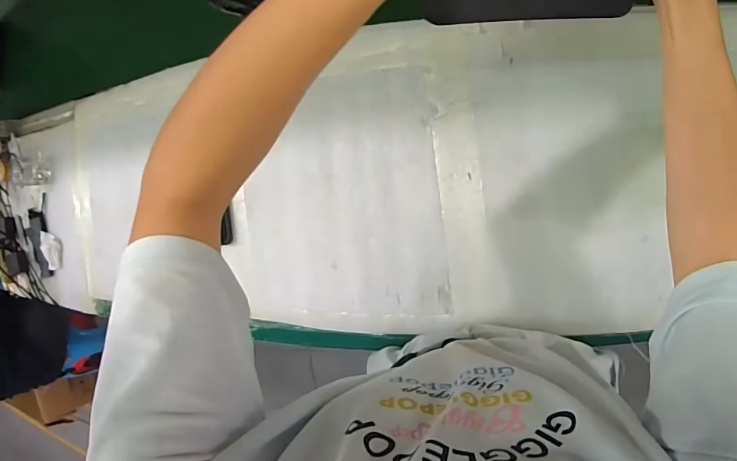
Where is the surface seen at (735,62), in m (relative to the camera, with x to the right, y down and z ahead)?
(0.448, -0.201, 0.434)

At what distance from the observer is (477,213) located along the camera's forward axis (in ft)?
1.89

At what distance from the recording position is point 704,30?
21.5 centimetres

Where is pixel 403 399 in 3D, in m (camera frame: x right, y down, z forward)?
(0.019, 0.113, 0.306)

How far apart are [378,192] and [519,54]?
249 mm

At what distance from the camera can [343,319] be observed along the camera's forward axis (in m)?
0.65

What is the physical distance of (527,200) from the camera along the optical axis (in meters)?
0.55

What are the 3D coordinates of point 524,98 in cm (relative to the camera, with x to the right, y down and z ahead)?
(18.5, -15.7, 53.8)

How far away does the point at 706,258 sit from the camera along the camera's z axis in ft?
0.84

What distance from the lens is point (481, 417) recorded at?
0.937 ft

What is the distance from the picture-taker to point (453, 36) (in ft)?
1.82

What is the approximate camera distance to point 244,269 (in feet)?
2.33

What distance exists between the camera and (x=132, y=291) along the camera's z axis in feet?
0.76

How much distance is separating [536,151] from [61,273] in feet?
3.30
